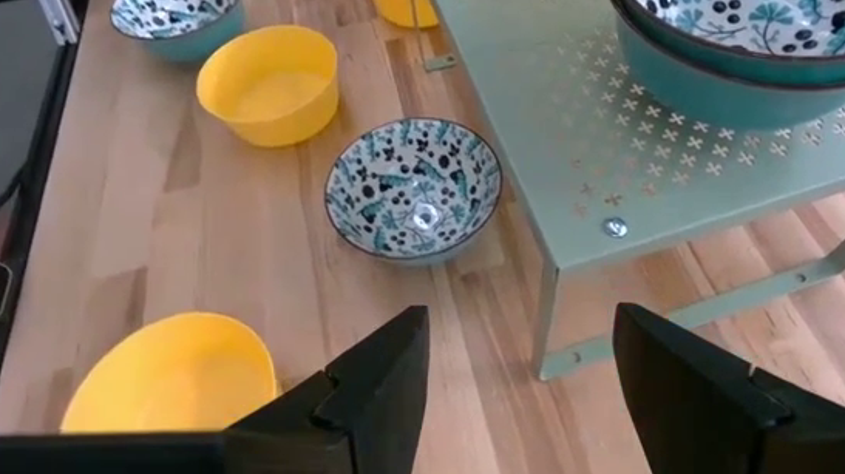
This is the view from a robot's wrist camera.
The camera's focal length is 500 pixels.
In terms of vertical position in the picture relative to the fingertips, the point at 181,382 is further down.
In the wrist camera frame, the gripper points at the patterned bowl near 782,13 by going up.
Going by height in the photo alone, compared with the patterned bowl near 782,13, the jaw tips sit lower.
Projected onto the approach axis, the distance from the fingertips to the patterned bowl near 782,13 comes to 0.150 metres.
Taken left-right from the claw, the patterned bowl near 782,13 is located 0.126 metres to the right.
